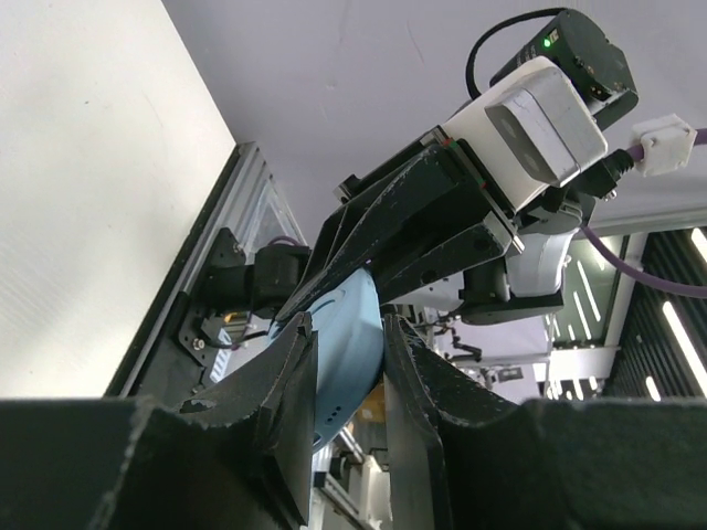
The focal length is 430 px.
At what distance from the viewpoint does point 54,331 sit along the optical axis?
1.184 feet

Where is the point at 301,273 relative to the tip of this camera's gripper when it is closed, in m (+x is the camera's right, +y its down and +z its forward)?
(-0.066, -0.013, 0.390)

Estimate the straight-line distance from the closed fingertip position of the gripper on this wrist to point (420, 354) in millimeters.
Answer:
50

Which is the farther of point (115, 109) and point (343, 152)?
point (343, 152)

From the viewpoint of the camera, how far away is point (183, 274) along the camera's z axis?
21.25 inches

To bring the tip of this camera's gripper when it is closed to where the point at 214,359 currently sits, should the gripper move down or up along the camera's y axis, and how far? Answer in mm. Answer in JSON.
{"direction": "down", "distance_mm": 100}

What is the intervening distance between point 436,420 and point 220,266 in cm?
59.0

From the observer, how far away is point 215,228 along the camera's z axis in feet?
2.04

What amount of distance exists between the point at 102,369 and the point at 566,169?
419mm

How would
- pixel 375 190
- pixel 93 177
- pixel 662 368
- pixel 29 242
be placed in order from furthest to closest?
1. pixel 662 368
2. pixel 93 177
3. pixel 29 242
4. pixel 375 190

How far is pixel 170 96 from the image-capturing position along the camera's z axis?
0.56 metres

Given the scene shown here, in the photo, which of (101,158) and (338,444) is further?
(338,444)

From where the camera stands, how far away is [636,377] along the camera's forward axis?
326.5cm

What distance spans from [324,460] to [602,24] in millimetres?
869

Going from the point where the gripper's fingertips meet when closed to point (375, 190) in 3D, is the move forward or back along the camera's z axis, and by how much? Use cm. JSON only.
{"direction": "forward", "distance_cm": 9.7}

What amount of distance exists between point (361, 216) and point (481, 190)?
69 millimetres

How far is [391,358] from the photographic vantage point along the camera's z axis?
110 mm

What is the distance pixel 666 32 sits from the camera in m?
0.58

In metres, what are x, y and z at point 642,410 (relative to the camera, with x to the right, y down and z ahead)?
(0.022, 0.011, 0.033)

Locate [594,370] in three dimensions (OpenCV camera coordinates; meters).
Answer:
(2.023, 0.850, 3.605)

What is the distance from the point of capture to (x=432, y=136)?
23.3cm

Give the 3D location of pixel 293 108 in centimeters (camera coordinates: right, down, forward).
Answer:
(-10.1, -26.7, 71.9)

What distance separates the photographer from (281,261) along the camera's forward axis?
54.7cm

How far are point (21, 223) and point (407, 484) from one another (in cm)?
38.9

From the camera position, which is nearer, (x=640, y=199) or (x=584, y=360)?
(x=640, y=199)

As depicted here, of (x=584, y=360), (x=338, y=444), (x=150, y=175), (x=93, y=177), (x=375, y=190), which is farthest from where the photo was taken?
(x=584, y=360)

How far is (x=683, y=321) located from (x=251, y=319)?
3.21m
